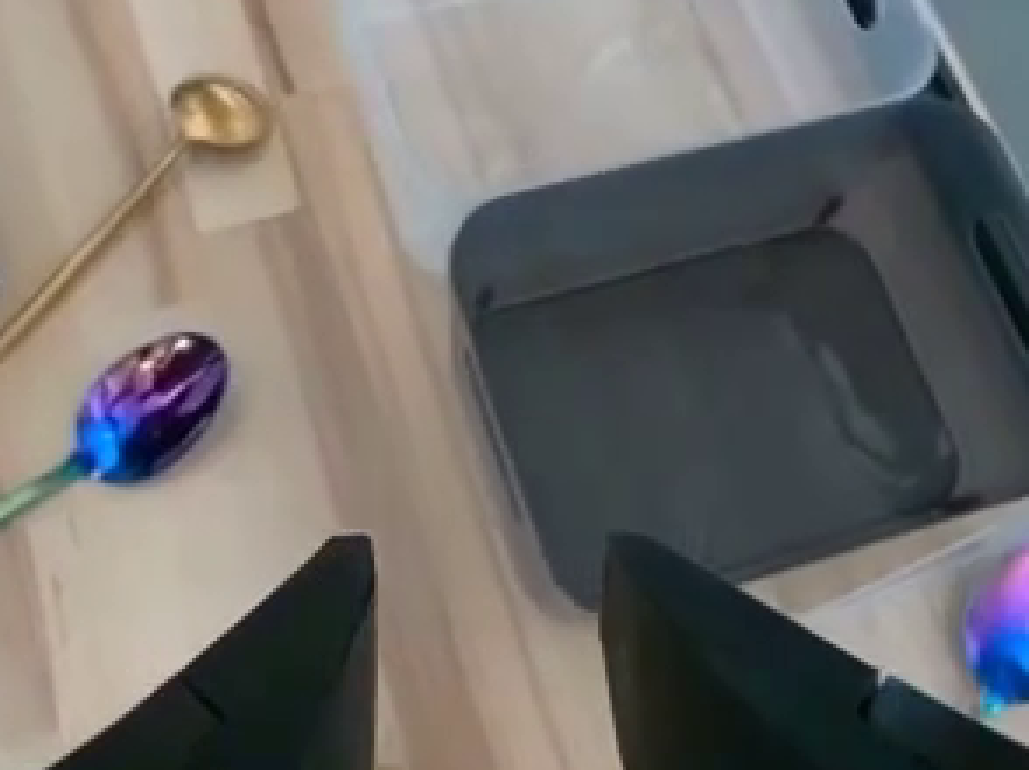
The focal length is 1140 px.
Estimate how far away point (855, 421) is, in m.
0.435
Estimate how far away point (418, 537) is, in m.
0.412
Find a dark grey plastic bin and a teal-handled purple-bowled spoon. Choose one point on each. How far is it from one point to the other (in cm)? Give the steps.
Dark grey plastic bin: at (792, 369), depth: about 44.0 cm
Teal-handled purple-bowled spoon: at (152, 397), depth: about 39.7 cm
Difference across the image: about 23.8 cm
Depth difference = 44.0 - 39.7 = 4.3 cm
Total distance = sqrt(difference across the image^2 + depth difference^2) = sqrt(23.8^2 + 4.3^2) = 24.2 cm
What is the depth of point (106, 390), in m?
0.404
